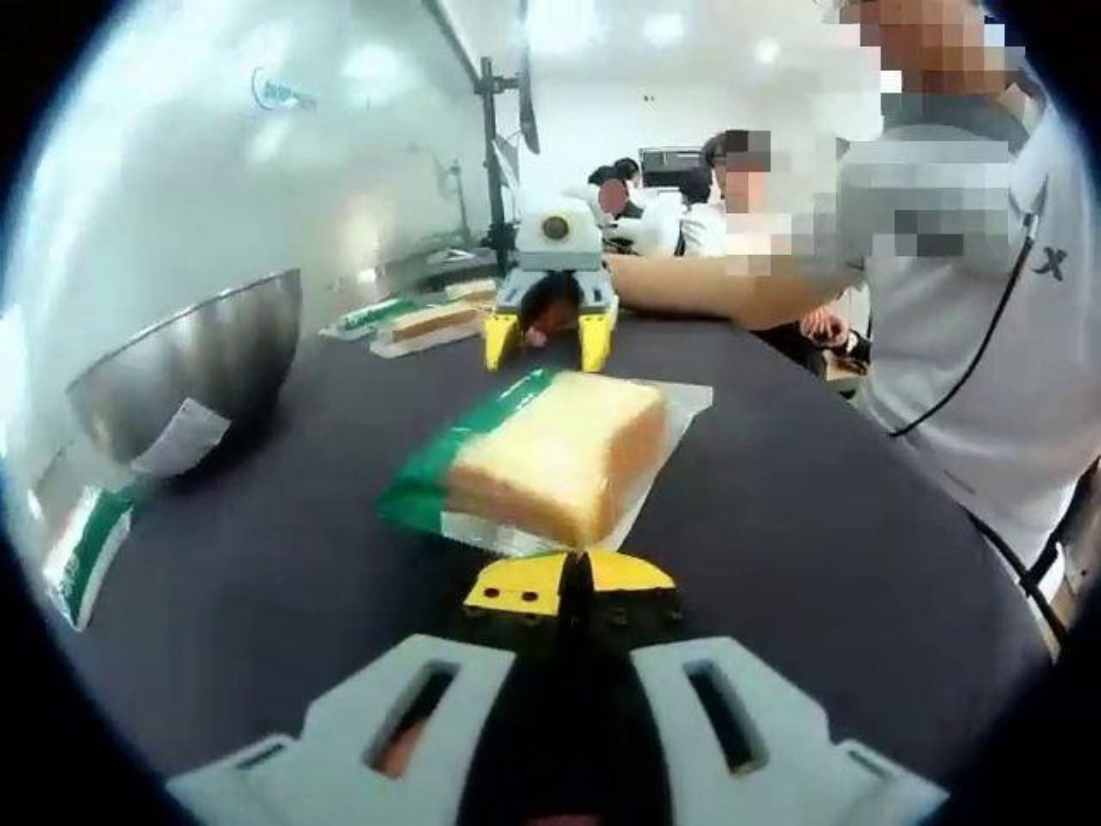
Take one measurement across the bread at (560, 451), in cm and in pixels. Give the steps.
Actual span ≈ 6.8 cm
Edges: (493, 430), (644, 477)
Span in the image = √((644 − 493)² + (477 − 430)²) = 158 px
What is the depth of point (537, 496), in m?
0.120
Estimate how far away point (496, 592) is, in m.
0.084
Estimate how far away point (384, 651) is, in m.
0.096
